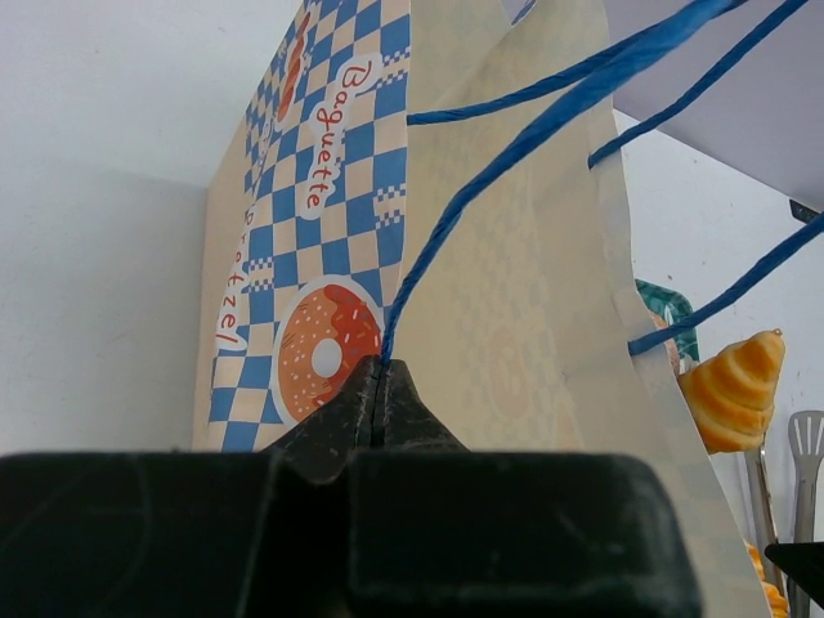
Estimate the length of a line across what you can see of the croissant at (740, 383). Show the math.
Real size: about 8.9 cm
Edge pixels: (725, 347), (764, 439)
Size in pixels = sqrt((764 - 725)^2 + (439 - 347)^2) = 100 px
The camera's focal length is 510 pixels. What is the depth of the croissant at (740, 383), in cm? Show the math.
Distance from the camera = focal length * real size / size in pixels = 510 * 8.9 / 100 = 45.4 cm
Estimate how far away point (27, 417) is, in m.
0.312
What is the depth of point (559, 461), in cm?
3.3
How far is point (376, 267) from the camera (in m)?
0.149
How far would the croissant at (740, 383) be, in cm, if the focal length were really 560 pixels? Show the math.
Distance from the camera = focal length * real size / size in pixels = 560 * 8.9 / 100 = 49.8 cm
